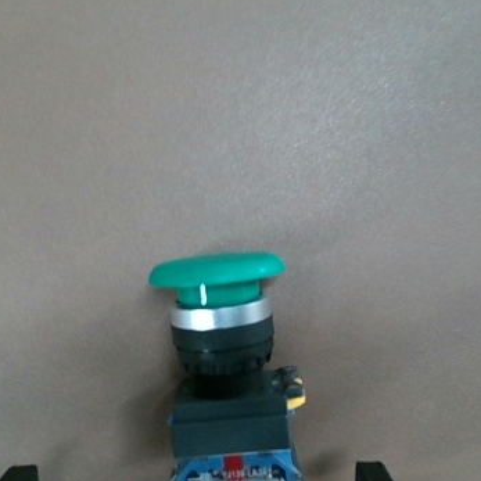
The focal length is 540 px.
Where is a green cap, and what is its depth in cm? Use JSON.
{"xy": [210, 282], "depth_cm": 14.5}
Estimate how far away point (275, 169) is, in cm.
16.8
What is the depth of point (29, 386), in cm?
17.4
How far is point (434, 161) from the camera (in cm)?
16.6
